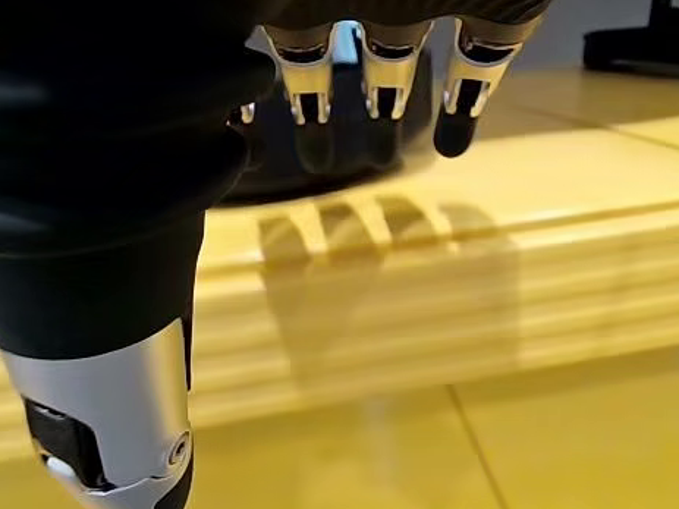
Relative to the camera, pixel x=676, y=283 sits at a depth of 15 cm.
Pixel x=34, y=437 and pixel x=383, y=269 differ in depth, and the closer of them is pixel x=34, y=437.
In this image, the depth of pixel x=289, y=383 is roughly 15 cm.
